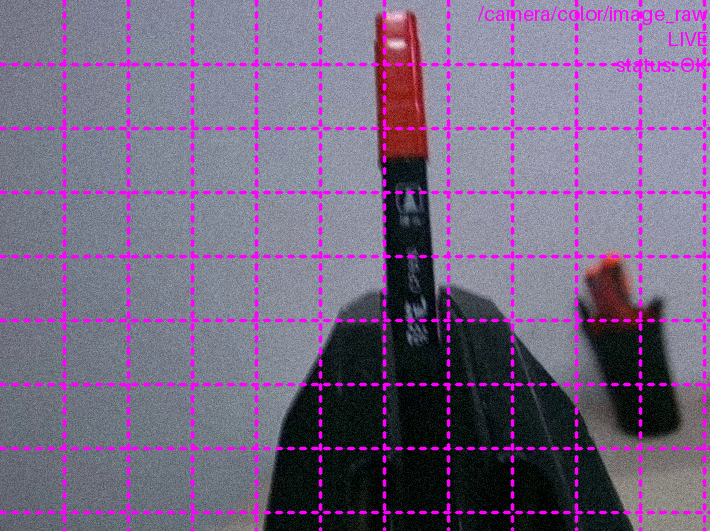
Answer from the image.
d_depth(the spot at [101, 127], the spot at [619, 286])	28.9 cm
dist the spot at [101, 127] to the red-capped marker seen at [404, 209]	84.9 cm
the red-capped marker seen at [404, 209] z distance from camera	10.3 cm
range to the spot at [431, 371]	9.1 cm
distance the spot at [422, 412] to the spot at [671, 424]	54.0 cm
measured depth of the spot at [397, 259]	10.0 cm
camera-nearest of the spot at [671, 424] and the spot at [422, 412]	the spot at [422, 412]
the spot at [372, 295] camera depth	10.1 cm
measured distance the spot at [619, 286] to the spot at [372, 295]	50.5 cm
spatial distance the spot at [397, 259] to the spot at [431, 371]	2.3 cm
